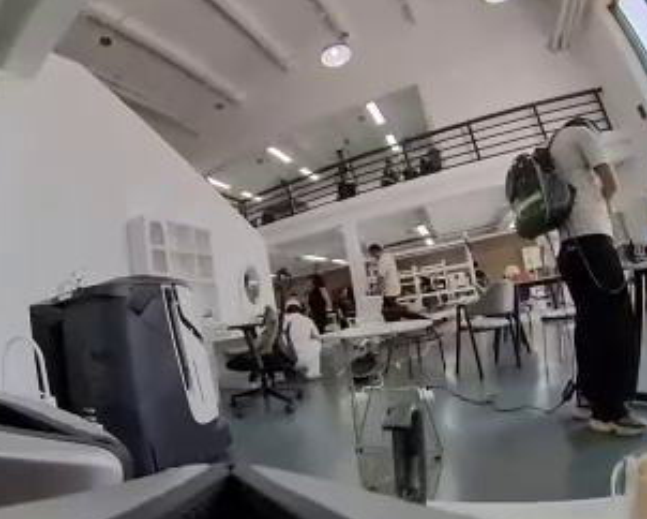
**How do the point at (118, 425) and the point at (211, 20) compare, which is closer to the camera?**
the point at (118, 425)

**Compute the norm of the vector from the point at (442, 421) to the point at (118, 425).**
approximately 1.81m

**dist the point at (196, 24) to the point at (234, 307)?**
approximately 5.09m

**How far is the point at (345, 18) from the point at (223, 41)?**
approximately 2.35m

**Find the depth of the point at (196, 24).**
approximately 4.93m

**Identify the one closer to the camera: the point at (442, 421) or the point at (223, 41).**
the point at (442, 421)

**How far does the point at (345, 18) lie from the point of view of this shot?**
approximately 5.67m

**I want to know how far the point at (234, 307) is from the camera.**
approximately 4.08m

